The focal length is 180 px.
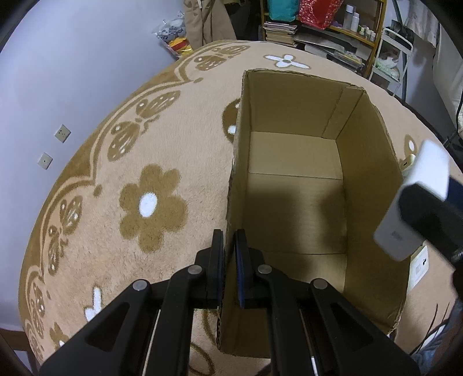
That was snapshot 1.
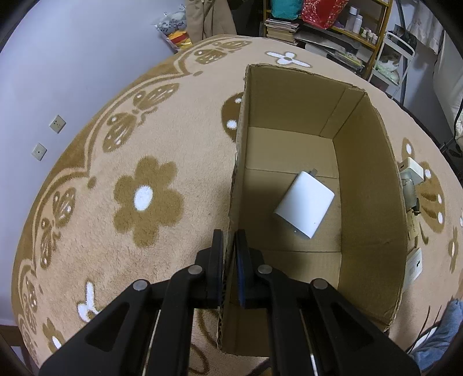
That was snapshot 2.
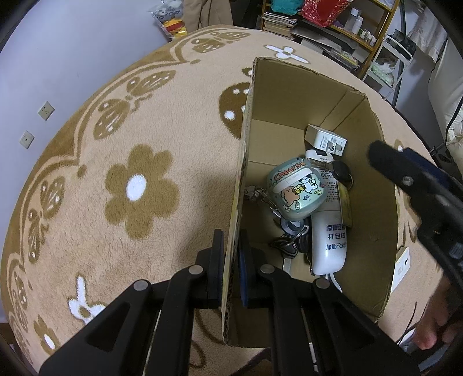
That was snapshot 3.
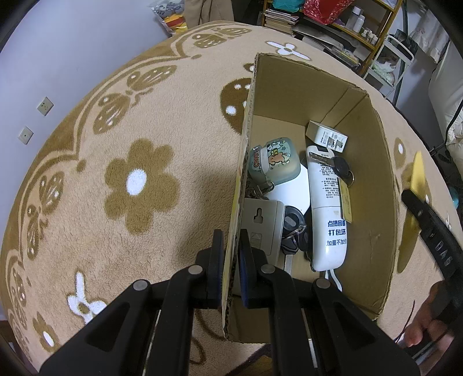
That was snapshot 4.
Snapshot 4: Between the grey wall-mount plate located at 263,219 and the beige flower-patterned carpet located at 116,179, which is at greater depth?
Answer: beige flower-patterned carpet
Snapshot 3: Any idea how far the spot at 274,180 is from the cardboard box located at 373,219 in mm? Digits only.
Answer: 115
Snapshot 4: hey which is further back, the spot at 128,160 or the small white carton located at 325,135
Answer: spot at 128,160
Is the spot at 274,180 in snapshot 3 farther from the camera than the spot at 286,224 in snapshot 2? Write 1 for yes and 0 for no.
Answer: 0
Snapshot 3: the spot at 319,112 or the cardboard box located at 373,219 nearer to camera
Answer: cardboard box located at 373,219
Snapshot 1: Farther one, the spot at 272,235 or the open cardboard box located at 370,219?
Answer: spot at 272,235
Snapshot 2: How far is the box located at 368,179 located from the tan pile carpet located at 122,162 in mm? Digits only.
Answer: 338
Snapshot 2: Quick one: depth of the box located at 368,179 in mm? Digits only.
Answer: 149
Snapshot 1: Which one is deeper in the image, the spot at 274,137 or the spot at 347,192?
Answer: spot at 274,137
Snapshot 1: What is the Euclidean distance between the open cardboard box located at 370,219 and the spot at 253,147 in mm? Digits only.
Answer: 175
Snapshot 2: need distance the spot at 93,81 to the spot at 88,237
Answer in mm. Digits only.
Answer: 1023
